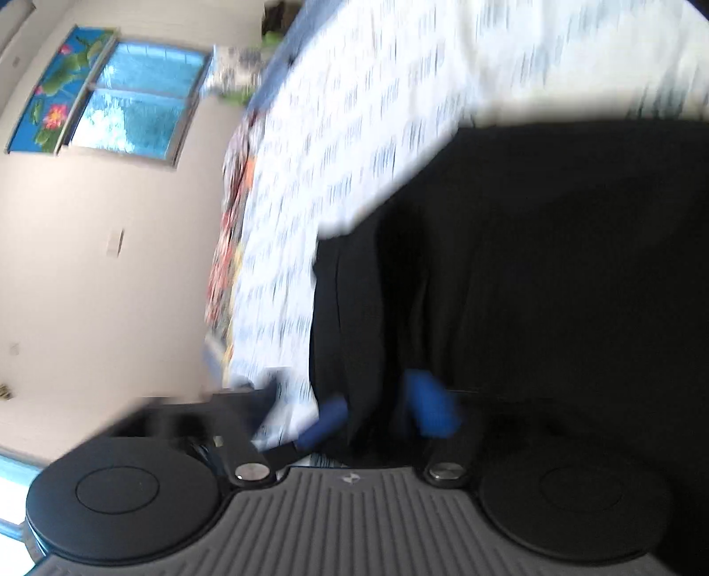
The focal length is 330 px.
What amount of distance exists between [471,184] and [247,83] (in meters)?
2.441

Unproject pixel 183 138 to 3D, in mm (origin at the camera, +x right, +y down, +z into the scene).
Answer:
(-1232, -1177, 2004)

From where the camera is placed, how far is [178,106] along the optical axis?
1.978m

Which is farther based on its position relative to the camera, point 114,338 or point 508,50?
point 114,338

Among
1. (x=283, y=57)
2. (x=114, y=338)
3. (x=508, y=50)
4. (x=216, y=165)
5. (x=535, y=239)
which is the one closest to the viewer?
(x=535, y=239)

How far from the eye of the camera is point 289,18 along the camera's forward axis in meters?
1.915

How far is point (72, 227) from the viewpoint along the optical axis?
1.606 meters

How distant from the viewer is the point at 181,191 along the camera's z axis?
1.999 m

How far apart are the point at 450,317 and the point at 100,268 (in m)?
2.322

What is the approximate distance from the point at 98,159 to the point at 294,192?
2220mm

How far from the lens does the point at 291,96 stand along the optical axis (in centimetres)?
68.5

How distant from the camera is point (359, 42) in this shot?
1.296 feet

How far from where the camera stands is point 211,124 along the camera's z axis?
207.2cm

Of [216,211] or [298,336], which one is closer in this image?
[298,336]

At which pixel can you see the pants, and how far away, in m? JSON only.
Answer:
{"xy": [554, 288], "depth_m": 0.108}

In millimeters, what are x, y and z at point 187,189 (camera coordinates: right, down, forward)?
(-1141, -761, 2016)

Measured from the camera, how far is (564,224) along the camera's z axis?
104mm

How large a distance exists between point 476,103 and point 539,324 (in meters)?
0.168
